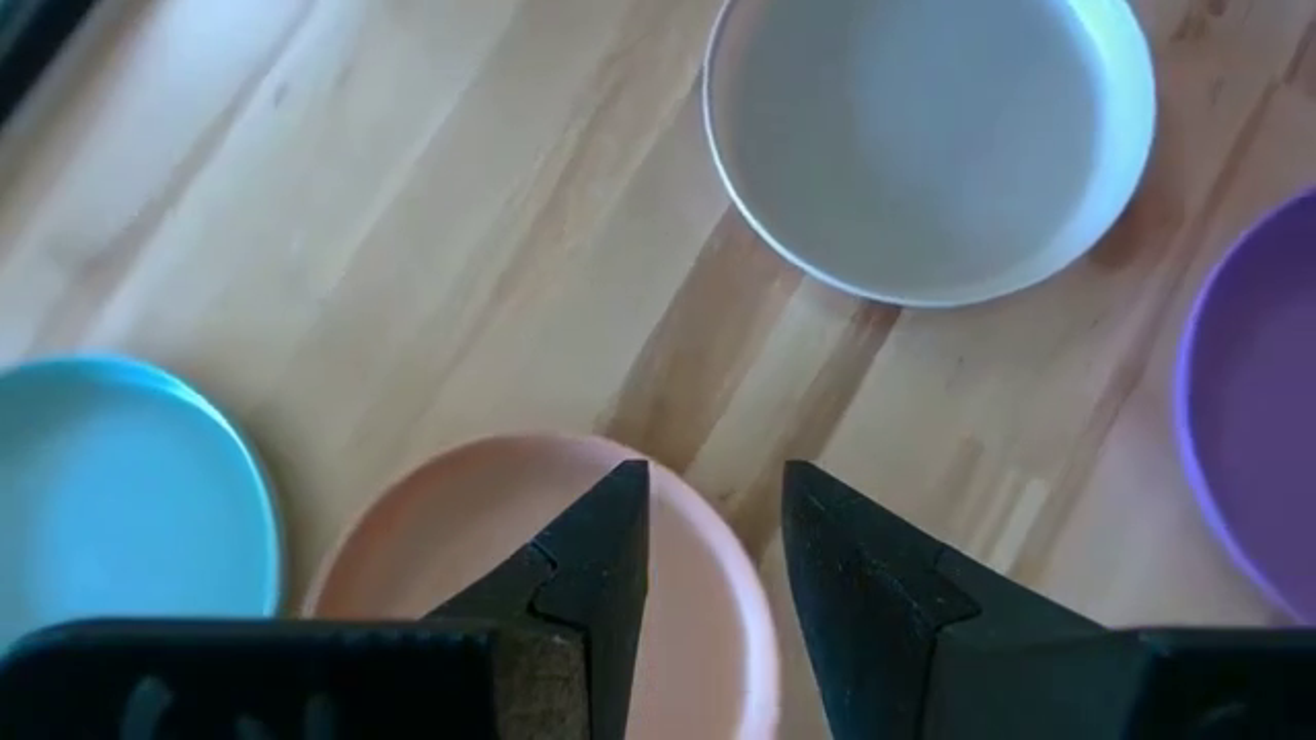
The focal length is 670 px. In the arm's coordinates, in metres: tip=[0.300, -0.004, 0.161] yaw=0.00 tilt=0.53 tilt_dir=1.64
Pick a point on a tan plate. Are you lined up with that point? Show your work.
Tan plate: pixel (482, 496)
Spot straight below the gripper: (706, 495)
Error right in the picture ~ -0.094 m
Error up in the picture ~ 0.000 m
Picture right, in the arm's axes = (cos(yaw), sin(yaw)) = (cos(0.00), sin(0.00)) = (1.000, 0.000)
Picture up, in the arm's axes = (-sin(yaw), cos(yaw)) = (0.000, 1.000)
Move = error right * picture right + error up * picture up = -0.094 * (1.000, 0.000) + 0.000 * (0.000, 1.000) = (-0.094, 0.000) m
New position = tip + move = (0.300, -0.004) + (-0.094, 0.000) = (0.206, -0.004) m
Distance to move = sqrt((-0.094)**2 + 0.000**2) = 0.094 m
Lined up (within 0.02 m)? 0.094 >= 0.02, so no
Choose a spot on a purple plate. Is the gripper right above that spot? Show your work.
Purple plate: pixel (1245, 383)
Spot straight below the gripper: (706, 495)
Error right in the picture ~ 0.221 m
Error up in the picture ~ 0.043 m
Picture right, in the arm's axes = (cos(yaw), sin(yaw)) = (cos(0.00), sin(0.00)) = (1.000, 0.000)
Picture up, in the arm's axes = (-sin(yaw), cos(yaw)) = (0.000, 1.000)
Move = error right * picture right + error up * picture up = 0.221 * (1.000, 0.000) + 0.043 * (0.000, 1.000) = (0.221, 0.043) m
New position = tip + move = (0.300, -0.004) + (0.221, 0.043) = (0.521, 0.039) m
Distance to move = sqrt(0.221**2 + 0.043**2) = 0.225 m
Lined up (within 0.02 m)? 0.225 >= 0.02, so no
